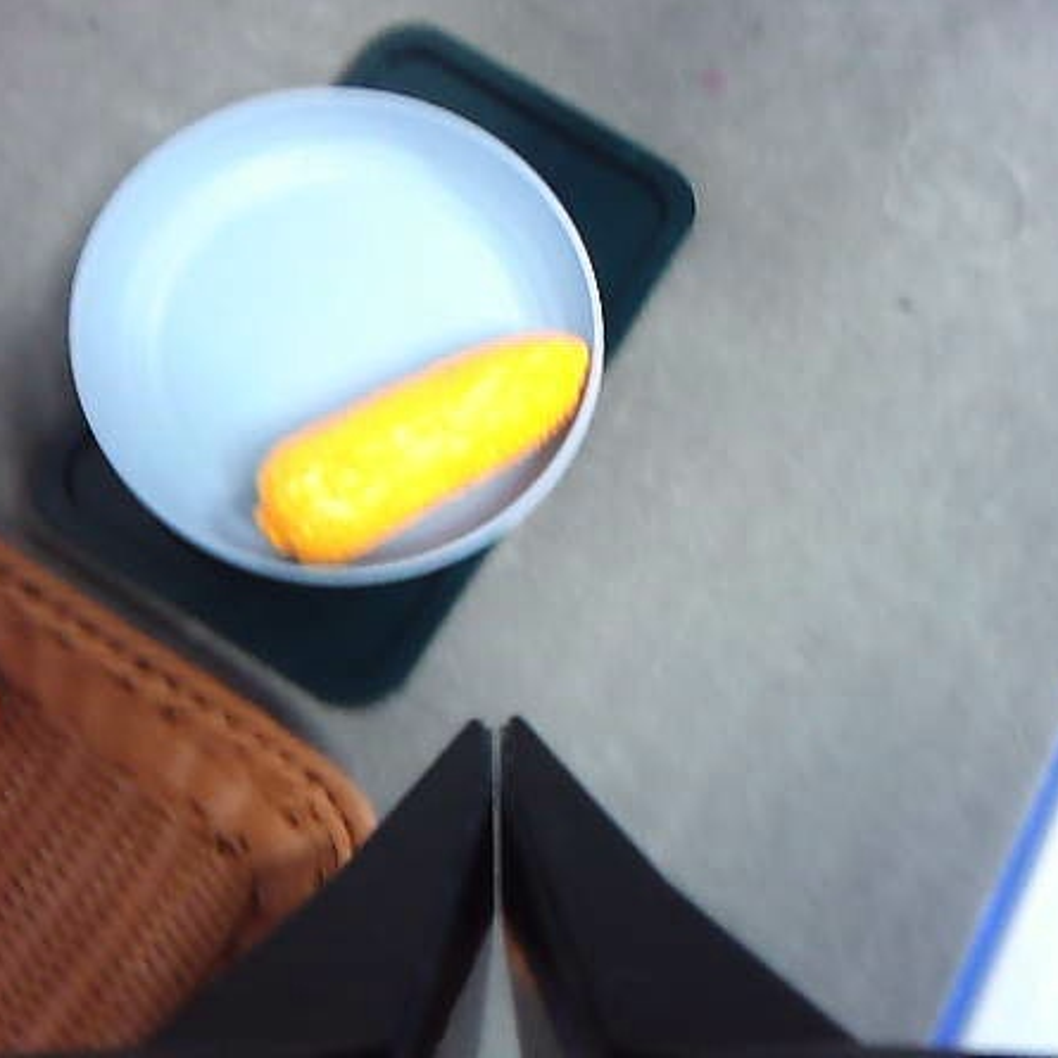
From the image, the width of the orange-yellow corn at 422,443 is estimated at 4.8 cm.
Ranking the flat black tray at 635,181 and the brown wicker basket at 27,847 by depth, the farther comes out as the flat black tray.
The photo places the orange-yellow corn at 422,443 at a depth of 39.5 cm.
